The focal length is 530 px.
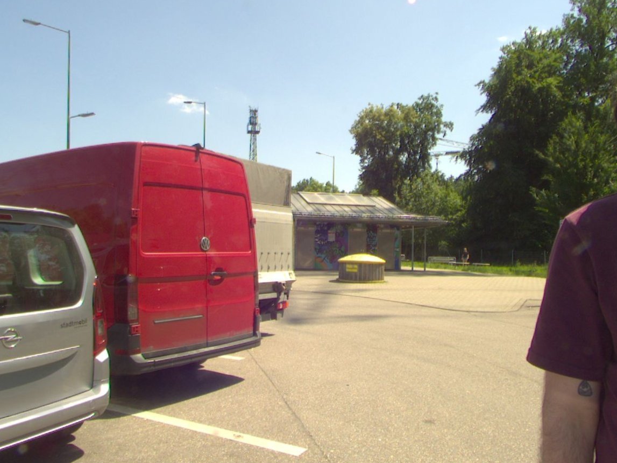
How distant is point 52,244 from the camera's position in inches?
149

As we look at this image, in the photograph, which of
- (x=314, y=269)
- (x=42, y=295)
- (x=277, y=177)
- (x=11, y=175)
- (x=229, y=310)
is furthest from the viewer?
(x=314, y=269)

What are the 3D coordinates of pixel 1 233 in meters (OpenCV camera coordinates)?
(-2.00, 0.01, 3.37)

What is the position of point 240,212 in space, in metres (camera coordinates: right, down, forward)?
(-0.79, -0.20, 6.05)

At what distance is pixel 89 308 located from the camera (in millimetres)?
3856

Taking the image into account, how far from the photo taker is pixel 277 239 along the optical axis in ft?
30.1

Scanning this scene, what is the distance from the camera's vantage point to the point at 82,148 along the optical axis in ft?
17.7

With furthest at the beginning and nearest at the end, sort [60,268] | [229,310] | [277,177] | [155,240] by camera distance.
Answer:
[277,177] → [229,310] → [155,240] → [60,268]

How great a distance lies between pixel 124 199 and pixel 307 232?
79.8ft

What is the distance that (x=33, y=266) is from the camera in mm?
4267

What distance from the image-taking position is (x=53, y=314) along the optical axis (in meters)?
3.55

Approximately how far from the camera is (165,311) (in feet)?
16.5

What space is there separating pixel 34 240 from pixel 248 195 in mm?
2941

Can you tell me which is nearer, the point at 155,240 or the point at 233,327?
the point at 155,240

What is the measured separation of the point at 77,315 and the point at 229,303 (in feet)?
7.14

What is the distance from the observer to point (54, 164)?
566 centimetres

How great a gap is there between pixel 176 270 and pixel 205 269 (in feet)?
1.22

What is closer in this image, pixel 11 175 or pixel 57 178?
pixel 57 178

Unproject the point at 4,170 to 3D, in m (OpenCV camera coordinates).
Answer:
(-3.72, -0.71, 6.34)

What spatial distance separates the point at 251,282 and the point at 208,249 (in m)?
0.81

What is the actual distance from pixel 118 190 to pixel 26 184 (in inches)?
68.3

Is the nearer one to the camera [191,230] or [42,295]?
[42,295]

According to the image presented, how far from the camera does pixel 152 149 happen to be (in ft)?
16.8
